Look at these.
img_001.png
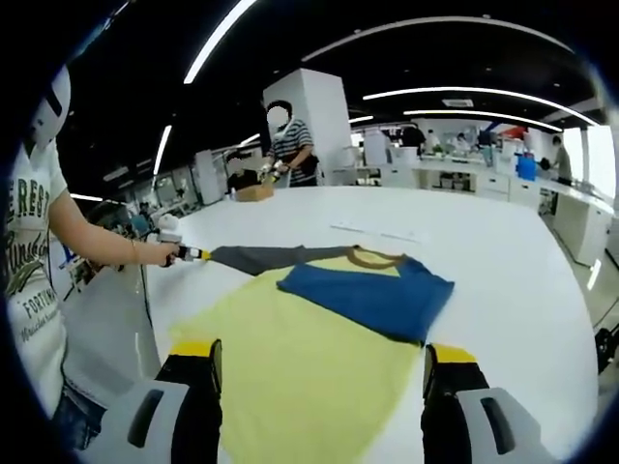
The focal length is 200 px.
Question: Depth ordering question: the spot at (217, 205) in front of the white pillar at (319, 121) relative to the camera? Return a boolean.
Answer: true

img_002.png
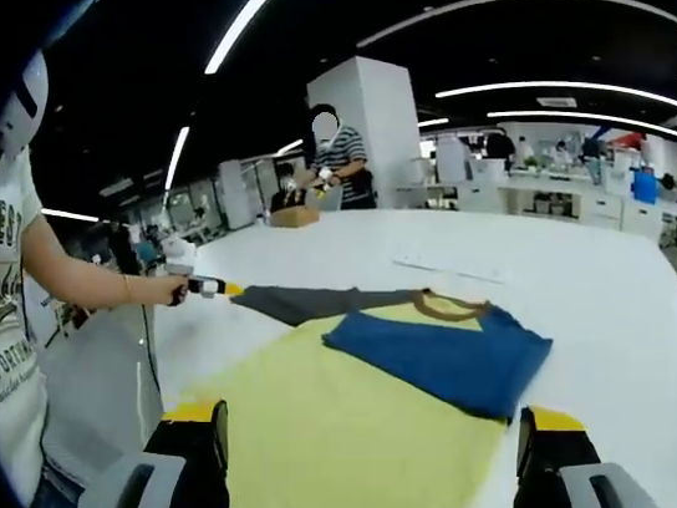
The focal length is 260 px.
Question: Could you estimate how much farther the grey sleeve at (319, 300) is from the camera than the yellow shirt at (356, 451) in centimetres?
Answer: roughly 32 centimetres

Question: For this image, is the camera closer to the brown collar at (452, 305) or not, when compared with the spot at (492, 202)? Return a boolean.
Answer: true

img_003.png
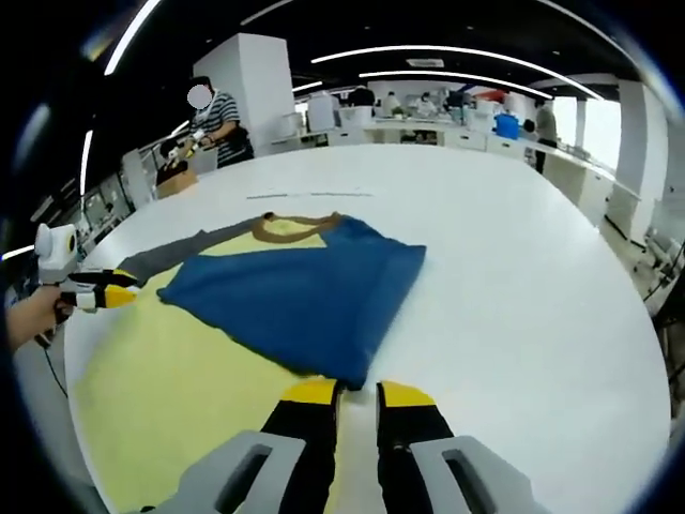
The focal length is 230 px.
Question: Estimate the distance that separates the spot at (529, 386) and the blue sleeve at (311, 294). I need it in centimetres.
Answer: roughly 18 centimetres

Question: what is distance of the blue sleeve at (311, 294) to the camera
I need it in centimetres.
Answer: roughly 18 centimetres

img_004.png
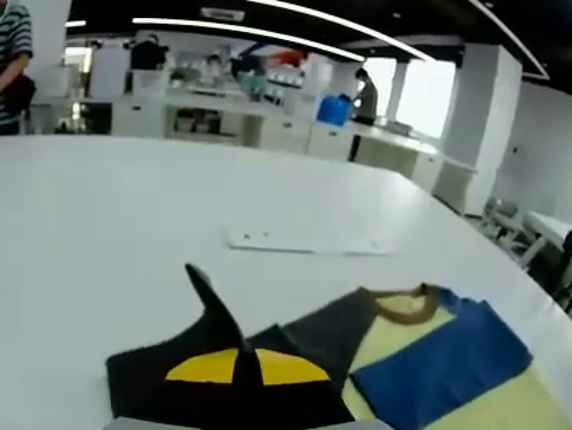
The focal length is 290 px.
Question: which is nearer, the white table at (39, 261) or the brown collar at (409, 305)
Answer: the white table

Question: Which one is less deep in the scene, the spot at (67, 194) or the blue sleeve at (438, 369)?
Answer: the blue sleeve at (438, 369)

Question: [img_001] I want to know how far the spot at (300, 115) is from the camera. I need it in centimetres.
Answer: roughly 251 centimetres

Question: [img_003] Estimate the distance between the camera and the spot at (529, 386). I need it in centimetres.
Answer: roughly 10 centimetres

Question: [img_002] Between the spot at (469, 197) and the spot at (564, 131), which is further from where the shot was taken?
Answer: the spot at (564, 131)

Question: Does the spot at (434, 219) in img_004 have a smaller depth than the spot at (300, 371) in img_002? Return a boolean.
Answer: false

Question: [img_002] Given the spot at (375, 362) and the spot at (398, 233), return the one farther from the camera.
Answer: the spot at (398, 233)

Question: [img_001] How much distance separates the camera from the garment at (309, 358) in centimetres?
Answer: roughly 23 centimetres

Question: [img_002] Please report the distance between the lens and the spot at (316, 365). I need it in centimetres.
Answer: roughly 33 centimetres

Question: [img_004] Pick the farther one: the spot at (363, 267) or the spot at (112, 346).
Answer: the spot at (363, 267)

